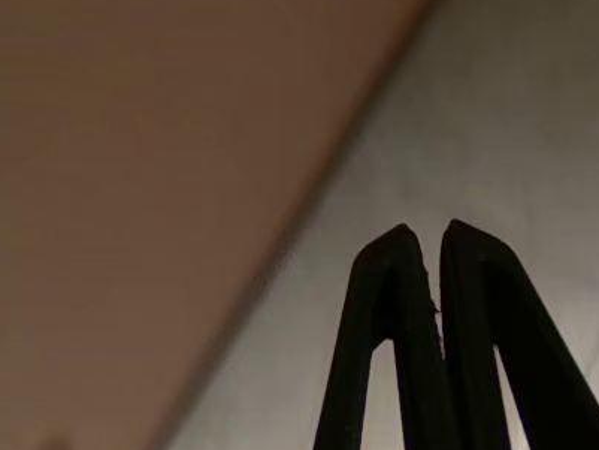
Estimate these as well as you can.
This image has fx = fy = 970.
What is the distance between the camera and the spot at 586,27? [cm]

Looks like 116.0 cm.

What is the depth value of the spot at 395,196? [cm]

Close to 101.0 cm.

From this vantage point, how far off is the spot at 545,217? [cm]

The camera is 101.9 cm from the spot at 545,217.

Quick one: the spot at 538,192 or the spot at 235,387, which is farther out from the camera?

I think the spot at 538,192.

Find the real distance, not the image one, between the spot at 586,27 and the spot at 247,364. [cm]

About 59.5 cm, straight-line.

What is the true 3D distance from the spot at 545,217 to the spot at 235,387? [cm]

Approximately 38.1 cm.

